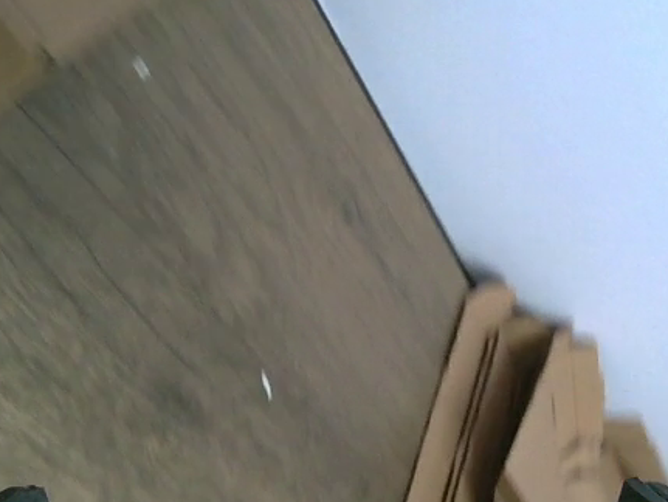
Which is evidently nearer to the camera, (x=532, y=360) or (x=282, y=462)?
(x=282, y=462)

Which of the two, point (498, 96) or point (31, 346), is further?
point (498, 96)

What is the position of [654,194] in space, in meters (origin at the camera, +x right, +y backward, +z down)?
(0.253, -0.482, -0.044)

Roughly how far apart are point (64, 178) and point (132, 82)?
0.065 meters

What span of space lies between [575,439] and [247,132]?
52.8 centimetres

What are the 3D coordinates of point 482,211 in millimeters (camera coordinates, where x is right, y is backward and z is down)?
(135, -558, -35)

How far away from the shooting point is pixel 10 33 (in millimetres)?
154

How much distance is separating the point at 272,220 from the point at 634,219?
317 millimetres

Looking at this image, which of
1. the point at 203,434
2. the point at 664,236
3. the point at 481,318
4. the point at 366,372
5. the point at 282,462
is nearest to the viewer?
the point at 203,434

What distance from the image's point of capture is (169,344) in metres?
0.299

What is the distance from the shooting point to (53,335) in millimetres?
252

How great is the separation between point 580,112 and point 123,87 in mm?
325

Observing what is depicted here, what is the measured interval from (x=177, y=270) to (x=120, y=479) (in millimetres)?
104

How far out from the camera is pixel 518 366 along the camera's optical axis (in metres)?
0.605

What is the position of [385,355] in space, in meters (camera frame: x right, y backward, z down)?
(0.038, -0.454, 0.079)

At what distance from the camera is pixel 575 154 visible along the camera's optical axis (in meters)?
0.482

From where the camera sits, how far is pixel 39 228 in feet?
0.835

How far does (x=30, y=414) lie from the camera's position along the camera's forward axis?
0.786 feet

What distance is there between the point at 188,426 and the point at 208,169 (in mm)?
138

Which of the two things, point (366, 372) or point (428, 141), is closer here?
point (366, 372)

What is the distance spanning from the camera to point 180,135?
1.062ft

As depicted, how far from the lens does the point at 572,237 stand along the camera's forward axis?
0.542m

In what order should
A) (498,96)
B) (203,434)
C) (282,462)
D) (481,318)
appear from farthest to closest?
1. (481,318)
2. (498,96)
3. (282,462)
4. (203,434)
